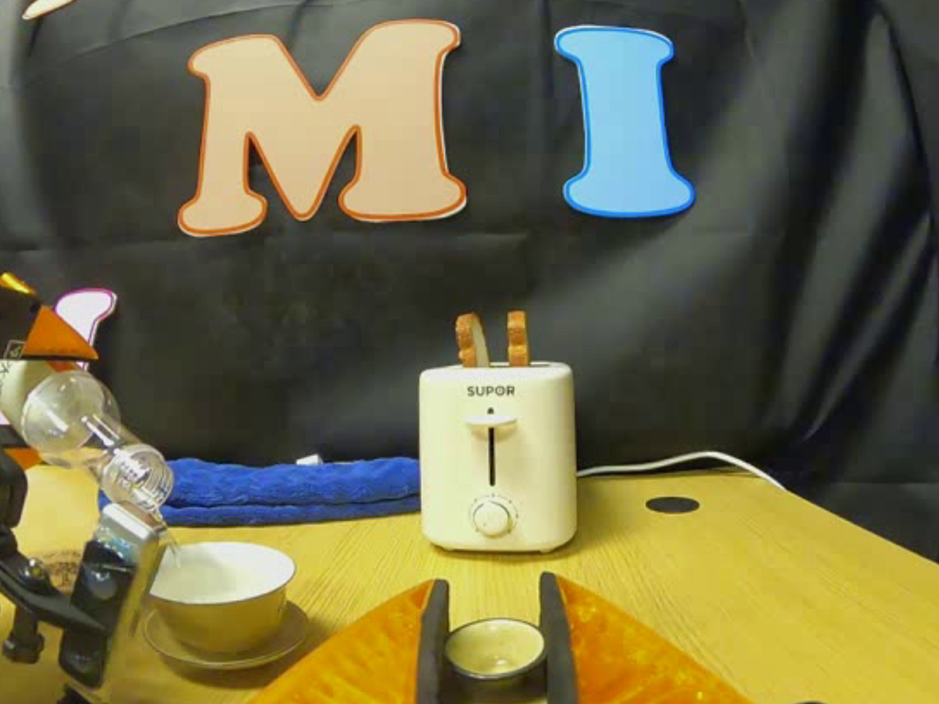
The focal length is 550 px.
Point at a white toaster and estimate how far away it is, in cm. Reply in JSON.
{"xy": [494, 408], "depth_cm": 42.0}
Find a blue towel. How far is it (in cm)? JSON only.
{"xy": [226, 494], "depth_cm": 49.1}
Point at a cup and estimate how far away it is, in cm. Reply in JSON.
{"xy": [226, 577], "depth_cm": 24.7}
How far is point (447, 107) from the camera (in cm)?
66.9
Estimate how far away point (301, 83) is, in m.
0.66
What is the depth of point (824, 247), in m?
0.60
